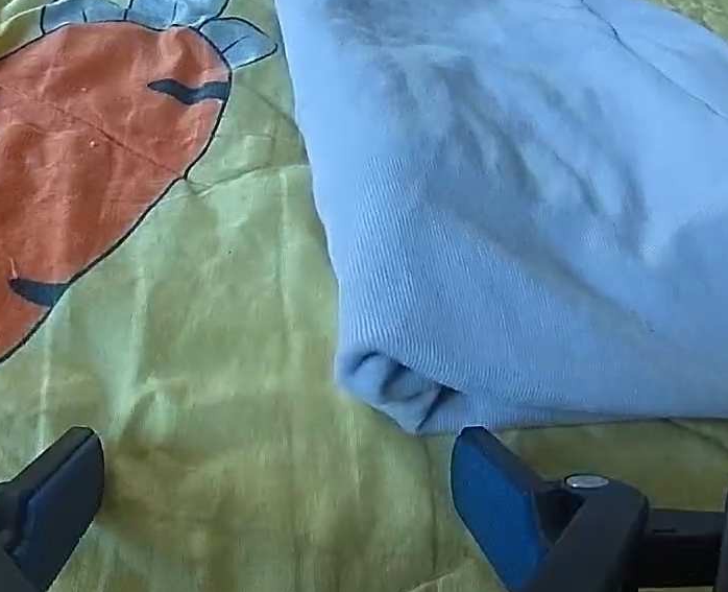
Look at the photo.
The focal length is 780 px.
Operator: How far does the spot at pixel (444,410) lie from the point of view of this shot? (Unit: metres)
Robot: Close to 0.182 m.
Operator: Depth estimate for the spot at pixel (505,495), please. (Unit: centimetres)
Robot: Its depth is about 11.8 cm.
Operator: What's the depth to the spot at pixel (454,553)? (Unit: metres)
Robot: That's 0.161 m.
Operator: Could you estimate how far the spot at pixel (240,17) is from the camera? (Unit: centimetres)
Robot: I'd say 28.9 cm.
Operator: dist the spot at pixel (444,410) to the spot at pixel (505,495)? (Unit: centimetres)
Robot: Approximately 6.4 cm.
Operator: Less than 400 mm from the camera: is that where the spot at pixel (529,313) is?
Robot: Yep.
